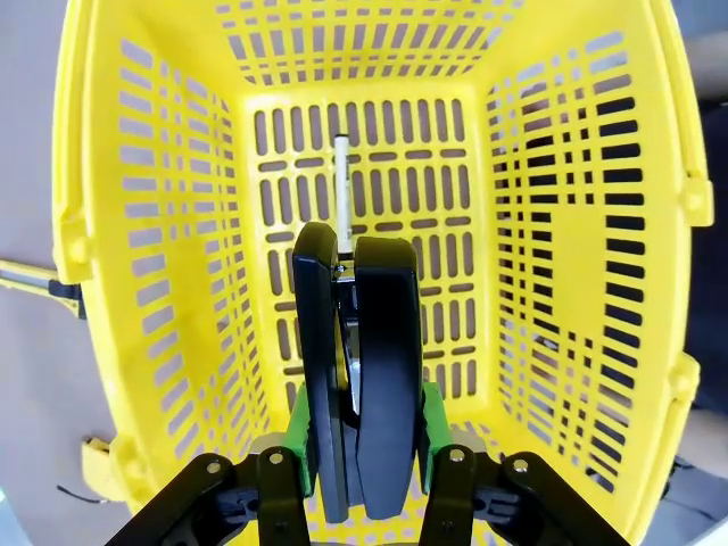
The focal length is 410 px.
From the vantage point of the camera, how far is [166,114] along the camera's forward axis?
175mm

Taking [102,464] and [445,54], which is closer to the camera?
[445,54]

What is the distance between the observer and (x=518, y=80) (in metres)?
0.243

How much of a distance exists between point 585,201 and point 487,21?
120 mm

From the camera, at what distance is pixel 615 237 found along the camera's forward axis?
184 mm

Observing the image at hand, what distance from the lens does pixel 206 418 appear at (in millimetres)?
198

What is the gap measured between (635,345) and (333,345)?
0.534 ft

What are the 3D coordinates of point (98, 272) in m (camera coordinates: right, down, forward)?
(-0.093, -0.004, 0.123)

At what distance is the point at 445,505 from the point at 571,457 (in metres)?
0.204

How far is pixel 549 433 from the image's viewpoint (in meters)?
0.258

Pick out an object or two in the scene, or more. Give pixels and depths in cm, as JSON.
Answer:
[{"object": "black stapler", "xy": [381, 340], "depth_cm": 10.9}, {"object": "white marker", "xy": [340, 176], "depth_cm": 28.8}]

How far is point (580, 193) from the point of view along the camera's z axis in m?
0.207

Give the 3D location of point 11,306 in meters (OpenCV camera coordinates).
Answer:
(-0.340, 0.022, 0.291)

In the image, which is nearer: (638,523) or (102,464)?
(638,523)

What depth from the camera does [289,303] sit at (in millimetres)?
313

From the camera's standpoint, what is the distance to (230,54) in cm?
21.3

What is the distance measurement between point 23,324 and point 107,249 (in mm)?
291

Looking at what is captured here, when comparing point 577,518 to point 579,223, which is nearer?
point 577,518
